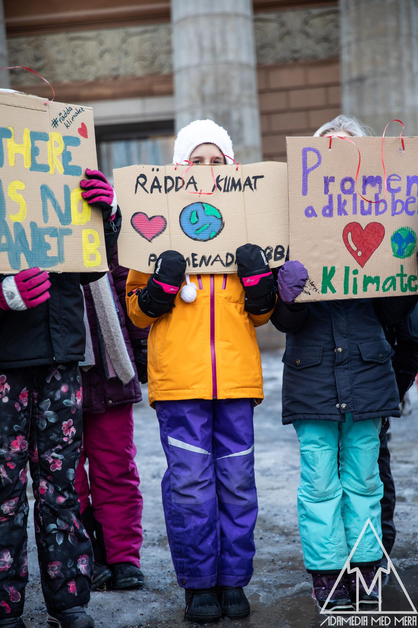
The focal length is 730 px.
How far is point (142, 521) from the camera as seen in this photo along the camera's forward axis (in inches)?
155

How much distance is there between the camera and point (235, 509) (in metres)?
2.75

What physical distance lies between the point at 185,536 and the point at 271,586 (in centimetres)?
55

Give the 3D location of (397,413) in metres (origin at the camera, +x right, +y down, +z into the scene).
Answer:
(0.73, 0.38, 2.79)

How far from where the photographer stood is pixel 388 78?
32.4 ft

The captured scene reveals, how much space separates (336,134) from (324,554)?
164 centimetres

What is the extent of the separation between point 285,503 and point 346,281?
181 centimetres

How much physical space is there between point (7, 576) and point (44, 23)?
35.4ft

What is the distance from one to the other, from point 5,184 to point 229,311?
0.93 meters

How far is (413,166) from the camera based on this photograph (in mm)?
2834

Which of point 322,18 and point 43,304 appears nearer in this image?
point 43,304

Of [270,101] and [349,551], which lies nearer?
[349,551]

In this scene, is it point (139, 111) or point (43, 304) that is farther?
point (139, 111)

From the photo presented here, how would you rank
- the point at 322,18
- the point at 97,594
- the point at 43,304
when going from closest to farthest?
1. the point at 43,304
2. the point at 97,594
3. the point at 322,18

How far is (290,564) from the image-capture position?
10.6 ft

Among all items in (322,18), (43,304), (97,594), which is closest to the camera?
(43,304)

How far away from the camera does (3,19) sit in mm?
11242

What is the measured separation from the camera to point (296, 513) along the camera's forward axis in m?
3.95

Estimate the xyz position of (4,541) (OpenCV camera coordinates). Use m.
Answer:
(-0.68, 0.76, 2.42)

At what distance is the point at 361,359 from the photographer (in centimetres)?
279

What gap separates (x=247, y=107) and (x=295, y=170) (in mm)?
7829

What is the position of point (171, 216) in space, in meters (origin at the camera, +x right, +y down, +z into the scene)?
(-0.14, -0.38, 2.83)

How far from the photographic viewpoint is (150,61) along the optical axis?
1144 cm
